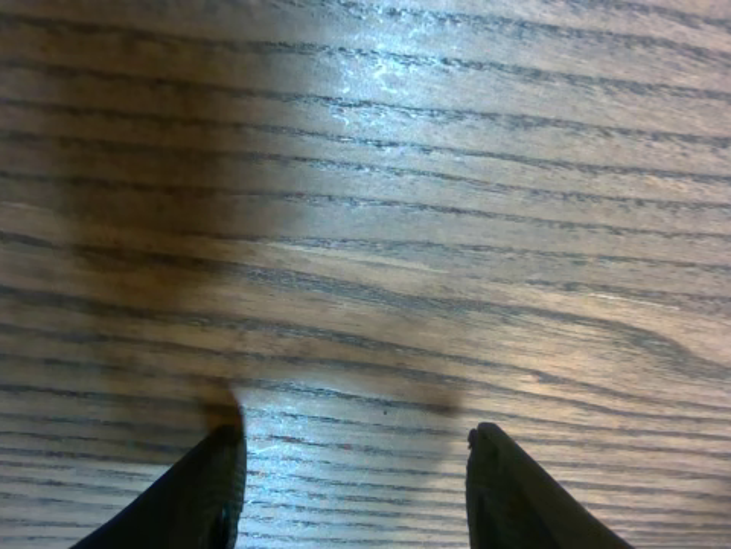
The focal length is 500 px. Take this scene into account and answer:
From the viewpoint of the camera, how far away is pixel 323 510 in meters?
0.106

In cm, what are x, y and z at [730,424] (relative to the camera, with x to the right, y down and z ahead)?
(9.3, 3.8, 12.9)

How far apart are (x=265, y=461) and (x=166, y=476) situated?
0.030 meters

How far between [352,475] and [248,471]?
22 millimetres

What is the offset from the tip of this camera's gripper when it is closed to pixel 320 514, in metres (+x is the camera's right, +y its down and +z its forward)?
(-0.005, 0.018, 0.011)

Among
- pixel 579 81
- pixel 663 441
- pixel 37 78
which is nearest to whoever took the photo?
pixel 37 78

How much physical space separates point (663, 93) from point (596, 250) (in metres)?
0.032

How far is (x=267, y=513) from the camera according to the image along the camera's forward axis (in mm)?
103

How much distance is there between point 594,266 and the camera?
10.3 centimetres

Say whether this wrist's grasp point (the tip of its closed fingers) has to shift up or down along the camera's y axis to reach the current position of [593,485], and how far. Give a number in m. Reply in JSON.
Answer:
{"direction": "down", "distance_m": 0.018}

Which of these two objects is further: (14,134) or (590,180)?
(590,180)

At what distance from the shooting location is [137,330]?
0.084 metres

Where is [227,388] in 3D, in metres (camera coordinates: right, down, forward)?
(-0.026, 0.021, 0.092)

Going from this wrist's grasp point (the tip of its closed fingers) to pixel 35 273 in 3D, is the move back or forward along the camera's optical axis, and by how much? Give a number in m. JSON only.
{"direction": "back", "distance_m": 0.017}

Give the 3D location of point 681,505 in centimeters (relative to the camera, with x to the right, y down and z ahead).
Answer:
(8.4, 6.1, 13.4)

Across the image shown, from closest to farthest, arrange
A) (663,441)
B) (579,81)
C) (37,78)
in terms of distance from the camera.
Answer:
(37,78) < (579,81) < (663,441)

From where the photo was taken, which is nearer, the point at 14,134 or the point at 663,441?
the point at 14,134

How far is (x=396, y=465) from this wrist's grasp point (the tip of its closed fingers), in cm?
1.8

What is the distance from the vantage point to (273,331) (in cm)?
9.1

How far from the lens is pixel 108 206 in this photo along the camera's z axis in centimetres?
7.7

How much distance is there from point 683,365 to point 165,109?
0.403 ft

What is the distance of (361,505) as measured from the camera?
10.8cm

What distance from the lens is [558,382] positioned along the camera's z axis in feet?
0.362

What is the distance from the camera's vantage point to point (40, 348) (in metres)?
0.081

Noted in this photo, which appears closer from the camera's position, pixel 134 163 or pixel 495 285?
pixel 134 163

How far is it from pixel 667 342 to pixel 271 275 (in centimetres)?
9.1

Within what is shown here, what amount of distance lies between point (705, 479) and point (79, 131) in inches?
6.47
